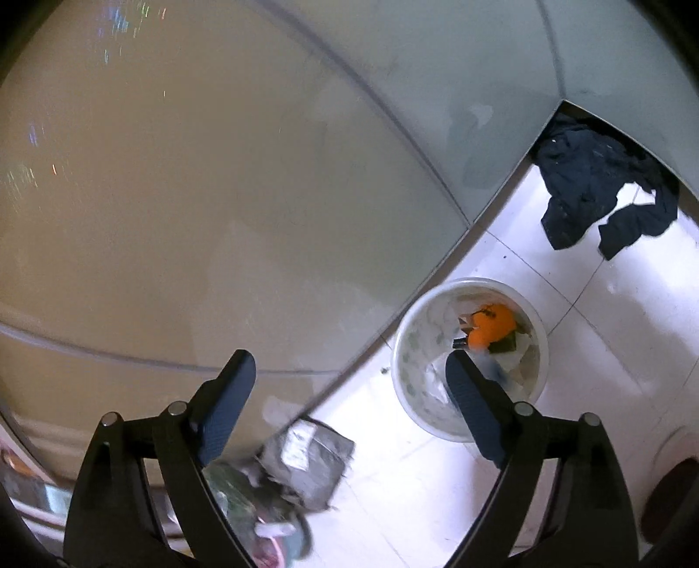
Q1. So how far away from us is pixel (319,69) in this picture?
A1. About 12.8 centimeters.

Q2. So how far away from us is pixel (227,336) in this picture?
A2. About 24.2 centimeters.

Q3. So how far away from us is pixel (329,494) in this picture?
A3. About 43.8 centimeters.

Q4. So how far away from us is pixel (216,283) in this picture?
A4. About 19.7 centimeters.

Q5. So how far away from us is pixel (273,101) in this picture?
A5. About 13.0 centimeters.

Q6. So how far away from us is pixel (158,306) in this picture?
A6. About 17.6 centimeters.

